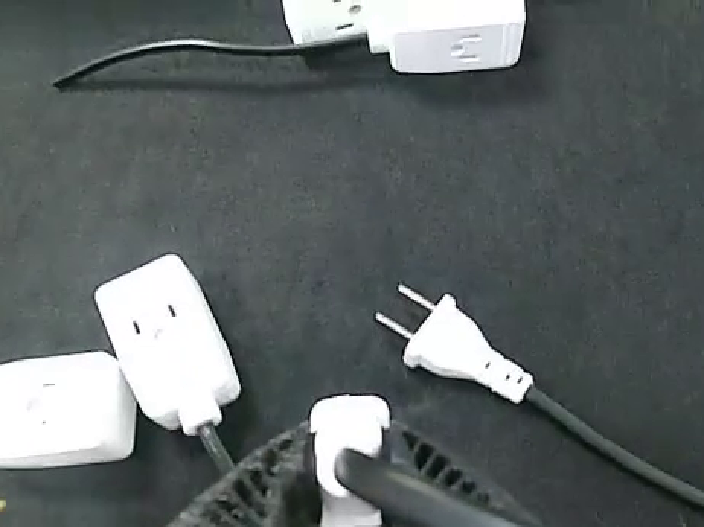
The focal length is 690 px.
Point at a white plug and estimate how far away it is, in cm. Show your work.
Pixel: (61, 410)
Edge pixels: (33, 359), (43, 467)
Span in the image = √((43 - 33)² + (467 - 359)²) = 108 px
Real span ≈ 3.3 cm
Distance from the camera = focal length · real span / span in the image = 690 · 3.3 / 108 = 21.1 cm
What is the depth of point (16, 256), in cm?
25.2
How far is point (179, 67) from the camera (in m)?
0.280
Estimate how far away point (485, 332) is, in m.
0.225
